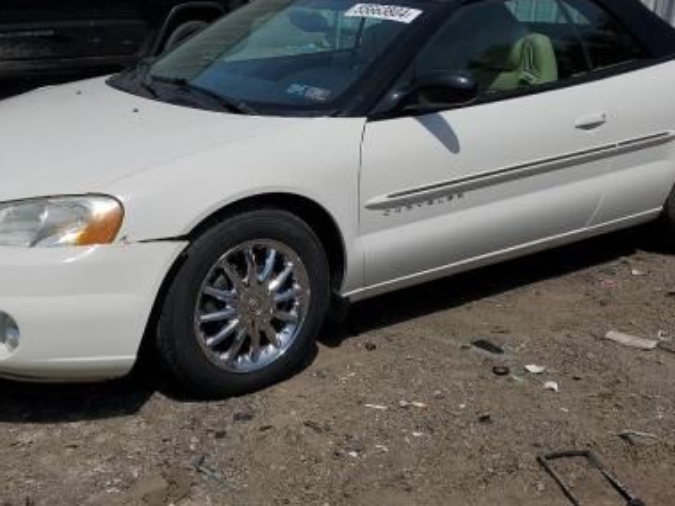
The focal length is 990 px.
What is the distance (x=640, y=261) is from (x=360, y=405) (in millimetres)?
2455

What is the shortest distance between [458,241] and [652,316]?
1.15 m

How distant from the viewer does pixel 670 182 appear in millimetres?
5190

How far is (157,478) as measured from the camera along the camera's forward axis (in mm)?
3165

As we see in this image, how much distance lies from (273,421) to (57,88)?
223 centimetres

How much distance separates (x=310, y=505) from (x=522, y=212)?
190 centimetres

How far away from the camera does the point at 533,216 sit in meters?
4.50

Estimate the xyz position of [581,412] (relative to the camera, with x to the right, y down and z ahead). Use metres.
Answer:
(0.90, 0.59, 3.75)

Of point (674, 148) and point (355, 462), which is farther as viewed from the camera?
point (674, 148)

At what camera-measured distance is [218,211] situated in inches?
137

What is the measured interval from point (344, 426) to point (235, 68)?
171 centimetres

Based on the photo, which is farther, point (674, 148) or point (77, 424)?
point (674, 148)

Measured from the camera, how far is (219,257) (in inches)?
137

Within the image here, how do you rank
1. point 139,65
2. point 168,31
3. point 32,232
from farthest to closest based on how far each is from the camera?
point 168,31, point 139,65, point 32,232

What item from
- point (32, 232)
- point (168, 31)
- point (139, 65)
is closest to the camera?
point (32, 232)

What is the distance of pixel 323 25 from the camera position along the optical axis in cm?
449

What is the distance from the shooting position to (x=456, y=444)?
3.48m

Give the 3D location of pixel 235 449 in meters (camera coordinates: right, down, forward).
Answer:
(-0.34, 0.66, 3.35)

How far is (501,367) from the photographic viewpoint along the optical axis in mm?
4070

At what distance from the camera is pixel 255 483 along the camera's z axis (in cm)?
317

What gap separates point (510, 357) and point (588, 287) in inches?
42.5

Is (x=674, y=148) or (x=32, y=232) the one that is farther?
(x=674, y=148)

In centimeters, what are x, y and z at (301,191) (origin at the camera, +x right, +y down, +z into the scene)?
(-13, -23, 367)
